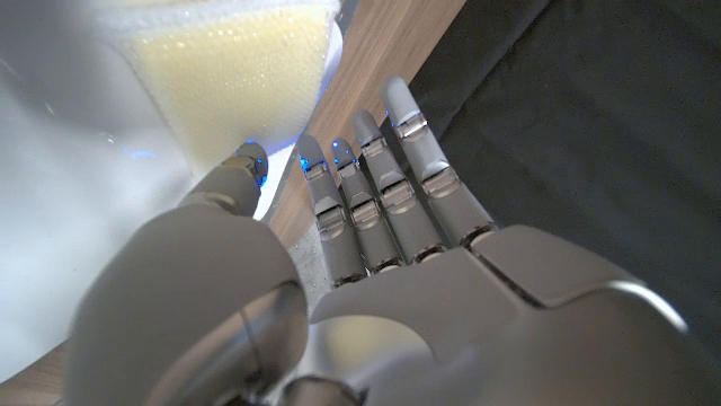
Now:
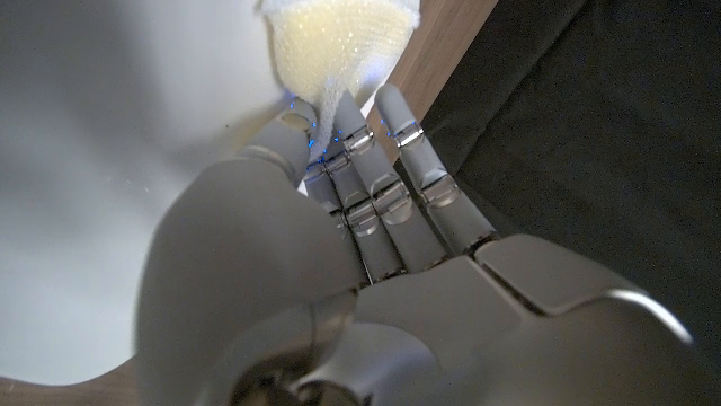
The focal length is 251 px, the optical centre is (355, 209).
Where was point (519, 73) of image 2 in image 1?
[496, 53]
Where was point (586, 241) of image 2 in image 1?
[542, 221]
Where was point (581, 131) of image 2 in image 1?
[547, 114]
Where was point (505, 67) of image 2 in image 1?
[483, 45]
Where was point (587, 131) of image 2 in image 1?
[552, 115]
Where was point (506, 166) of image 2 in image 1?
[477, 146]
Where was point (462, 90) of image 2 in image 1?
[441, 67]
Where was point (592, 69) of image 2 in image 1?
[561, 54]
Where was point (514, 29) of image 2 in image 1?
[495, 7]
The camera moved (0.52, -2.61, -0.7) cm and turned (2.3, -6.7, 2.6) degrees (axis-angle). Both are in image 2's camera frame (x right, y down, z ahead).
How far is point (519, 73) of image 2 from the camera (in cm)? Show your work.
Same point in image 1: (496, 53)
Lens distortion: small, but non-square pixels can throw off triangulation
Depth ≈ 32.8 cm
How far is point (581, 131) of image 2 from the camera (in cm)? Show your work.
Same point in image 1: (547, 114)
Lens distortion: small, but non-square pixels can throw off triangulation
Depth ≈ 31.6 cm
